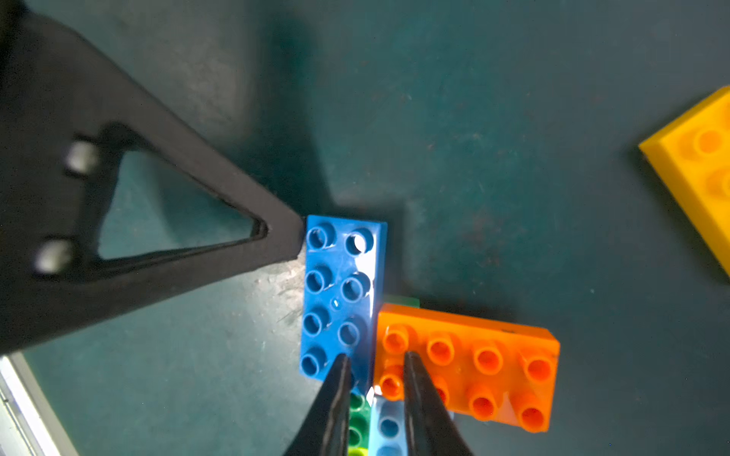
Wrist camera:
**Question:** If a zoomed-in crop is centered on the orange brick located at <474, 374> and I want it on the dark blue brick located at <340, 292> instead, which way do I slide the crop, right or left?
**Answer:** left

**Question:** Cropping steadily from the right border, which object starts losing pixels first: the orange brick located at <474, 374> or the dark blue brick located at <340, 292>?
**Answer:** the orange brick

